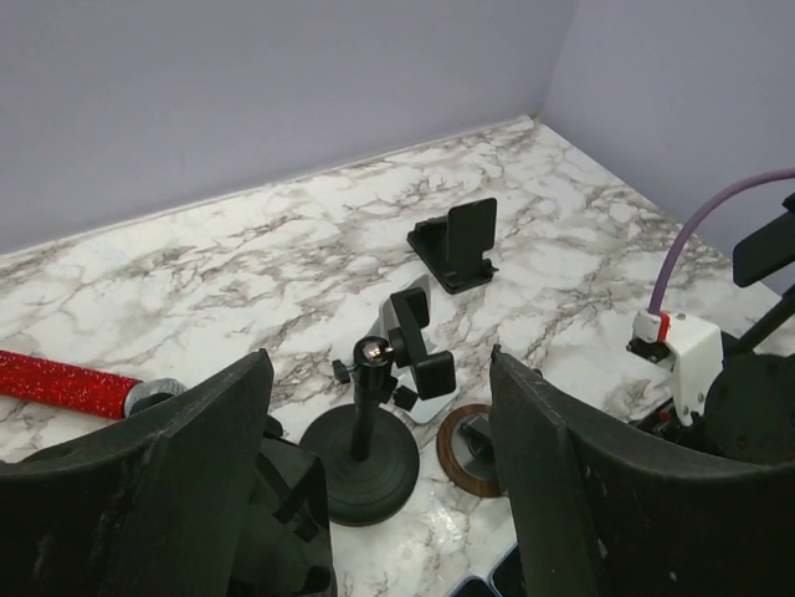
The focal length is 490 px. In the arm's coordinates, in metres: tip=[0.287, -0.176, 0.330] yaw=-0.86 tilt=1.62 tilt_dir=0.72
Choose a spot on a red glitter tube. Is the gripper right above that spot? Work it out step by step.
Red glitter tube: at (29, 378)
Going straight down, the gripper lands: below the picture
Gap right in the picture ≈ -0.294 m
Gap up in the picture ≈ 0.157 m
Picture right, in the arm's axes = (cos(yaw), sin(yaw)) = (cos(-0.86), sin(-0.86)) = (0.652, -0.758)
Picture up, in the arm's axes = (-sin(yaw), cos(yaw)) = (0.758, 0.652)
Move = gap right × picture right + gap up × picture up = -0.294 × (0.652, -0.758) + 0.157 × (0.758, 0.652) = (-0.073, 0.325) m
Goal = tip + move = (0.287, -0.176) + (-0.073, 0.325) = (0.214, 0.149) m
Length of the move = √((-0.073)² + 0.325²) = 0.333 m
Lined up (within 0.02 m)? 0.333 ≥ 0.02, so no
